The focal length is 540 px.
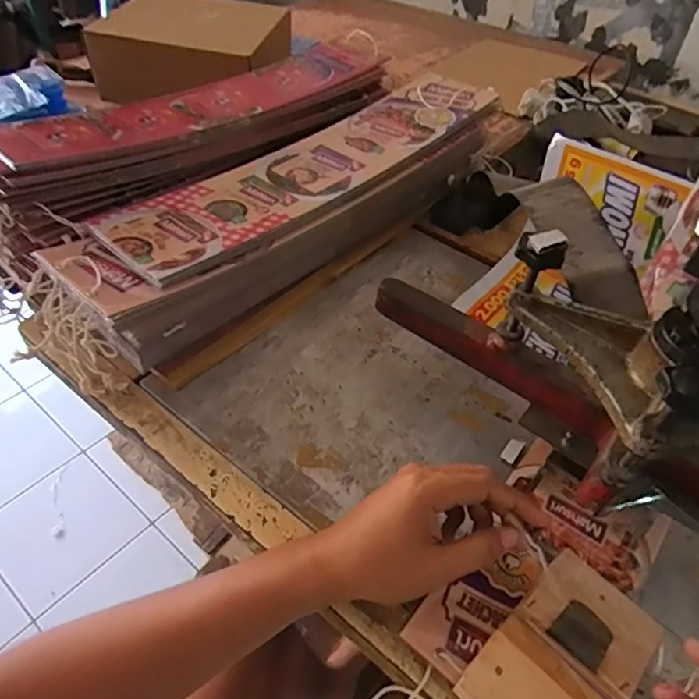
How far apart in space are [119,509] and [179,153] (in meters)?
1.07

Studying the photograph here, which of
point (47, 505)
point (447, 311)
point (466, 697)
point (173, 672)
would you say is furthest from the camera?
point (47, 505)

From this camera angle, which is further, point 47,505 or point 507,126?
point 47,505

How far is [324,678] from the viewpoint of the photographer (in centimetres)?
85.0

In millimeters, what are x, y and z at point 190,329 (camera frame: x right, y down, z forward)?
(-152, -19, 518)

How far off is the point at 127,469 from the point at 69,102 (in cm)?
94.9

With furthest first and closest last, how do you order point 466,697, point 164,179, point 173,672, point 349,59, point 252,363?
point 349,59 → point 164,179 → point 252,363 → point 173,672 → point 466,697

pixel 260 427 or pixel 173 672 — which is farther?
pixel 260 427

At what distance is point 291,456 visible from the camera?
46.6 cm

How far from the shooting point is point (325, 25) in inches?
51.61

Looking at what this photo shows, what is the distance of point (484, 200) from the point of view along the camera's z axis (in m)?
0.70

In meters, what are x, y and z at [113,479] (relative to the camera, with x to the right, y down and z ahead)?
(-0.629, 0.346, 1.442)

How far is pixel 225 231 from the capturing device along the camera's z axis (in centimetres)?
53.5

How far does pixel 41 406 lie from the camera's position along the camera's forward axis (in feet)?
5.59

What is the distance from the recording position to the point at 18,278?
22.64 inches

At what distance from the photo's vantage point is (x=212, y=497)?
442 mm

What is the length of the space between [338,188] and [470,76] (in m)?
0.68

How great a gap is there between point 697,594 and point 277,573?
0.32 m

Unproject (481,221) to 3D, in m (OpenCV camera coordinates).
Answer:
(0.174, -0.169, 0.713)

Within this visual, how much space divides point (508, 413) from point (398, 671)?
0.815ft

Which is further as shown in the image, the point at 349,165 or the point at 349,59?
the point at 349,59

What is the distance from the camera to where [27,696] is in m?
0.34

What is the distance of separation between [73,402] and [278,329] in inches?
56.33
